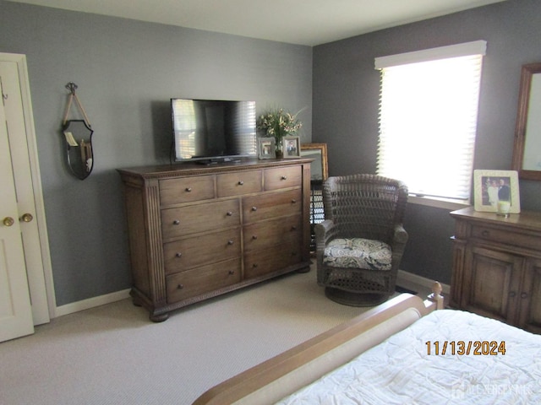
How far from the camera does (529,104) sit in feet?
9.17

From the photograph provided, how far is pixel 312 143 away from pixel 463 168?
1860 mm

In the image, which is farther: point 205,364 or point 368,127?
point 368,127

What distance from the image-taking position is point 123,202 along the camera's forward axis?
332 cm

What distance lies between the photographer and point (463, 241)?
2.79 meters

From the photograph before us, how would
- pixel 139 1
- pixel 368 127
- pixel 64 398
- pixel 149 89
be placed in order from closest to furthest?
pixel 64 398 < pixel 139 1 < pixel 149 89 < pixel 368 127

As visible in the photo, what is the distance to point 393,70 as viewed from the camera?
370 centimetres

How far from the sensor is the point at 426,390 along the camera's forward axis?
4.18 ft

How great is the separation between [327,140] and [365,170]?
0.65 metres

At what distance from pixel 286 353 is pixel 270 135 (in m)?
2.96

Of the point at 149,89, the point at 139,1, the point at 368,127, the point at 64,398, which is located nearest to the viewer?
the point at 64,398

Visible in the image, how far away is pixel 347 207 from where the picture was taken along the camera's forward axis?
12.1 ft

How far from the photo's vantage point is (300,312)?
3.19 m

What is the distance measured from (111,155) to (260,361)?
2108 mm

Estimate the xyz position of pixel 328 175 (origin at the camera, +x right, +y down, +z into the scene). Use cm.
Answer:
(70, -33, 446)

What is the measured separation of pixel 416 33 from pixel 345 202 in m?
1.70

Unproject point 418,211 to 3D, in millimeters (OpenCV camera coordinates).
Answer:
(1450, 87, 3633)

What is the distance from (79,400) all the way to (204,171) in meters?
1.78

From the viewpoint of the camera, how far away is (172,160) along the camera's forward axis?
3.54 m

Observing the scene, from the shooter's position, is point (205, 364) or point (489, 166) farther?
point (489, 166)

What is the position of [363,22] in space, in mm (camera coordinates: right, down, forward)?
(871, -1683, 3465)

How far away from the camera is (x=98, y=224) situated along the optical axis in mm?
3254
